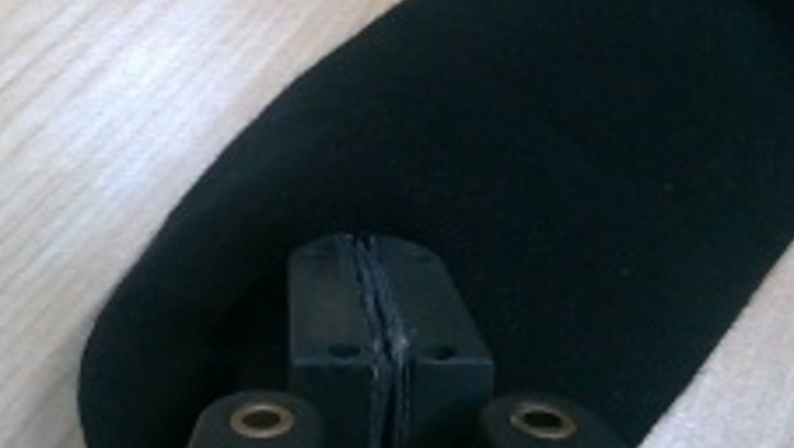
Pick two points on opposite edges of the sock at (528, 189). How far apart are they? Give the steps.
Real size ≈ 8.0 cm
Endpoints: (368, 29), (702, 363)
Size in pixels = √((702 - 368)² + (363 - 29)²) = 472 px
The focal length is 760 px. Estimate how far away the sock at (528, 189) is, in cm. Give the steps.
Distance from the camera = focal length · real size / size in pixels = 760 · 8.0 / 472 = 12.9 cm
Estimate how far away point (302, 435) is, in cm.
6.8
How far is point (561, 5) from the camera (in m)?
0.145
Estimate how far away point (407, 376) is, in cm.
7.6
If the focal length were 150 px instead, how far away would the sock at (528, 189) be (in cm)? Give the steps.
Distance from the camera = focal length · real size / size in pixels = 150 · 8.0 / 472 = 2.5 cm
